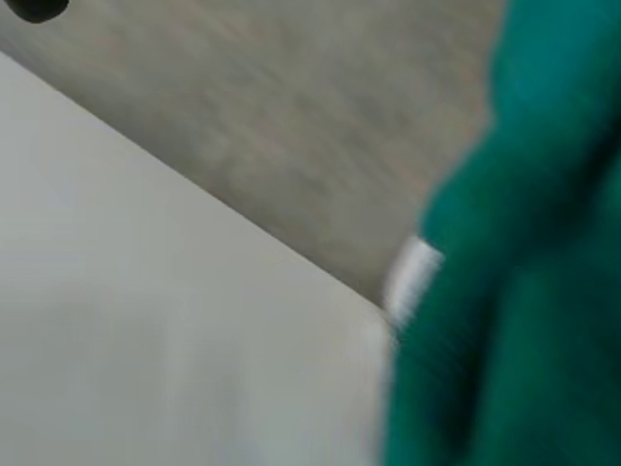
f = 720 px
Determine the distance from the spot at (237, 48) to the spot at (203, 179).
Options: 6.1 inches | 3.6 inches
3.6 inches

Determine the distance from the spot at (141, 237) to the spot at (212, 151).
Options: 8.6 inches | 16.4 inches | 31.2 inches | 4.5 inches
4.5 inches

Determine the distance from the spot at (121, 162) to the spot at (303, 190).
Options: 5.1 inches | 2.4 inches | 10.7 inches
5.1 inches

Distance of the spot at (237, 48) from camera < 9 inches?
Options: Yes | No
No

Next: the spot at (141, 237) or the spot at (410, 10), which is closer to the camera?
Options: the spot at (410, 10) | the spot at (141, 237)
the spot at (141, 237)

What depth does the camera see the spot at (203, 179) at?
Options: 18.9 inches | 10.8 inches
18.9 inches

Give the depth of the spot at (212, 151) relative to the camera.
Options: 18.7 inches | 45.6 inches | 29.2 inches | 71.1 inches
18.7 inches

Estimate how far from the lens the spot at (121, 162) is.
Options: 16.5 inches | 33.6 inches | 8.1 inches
16.5 inches

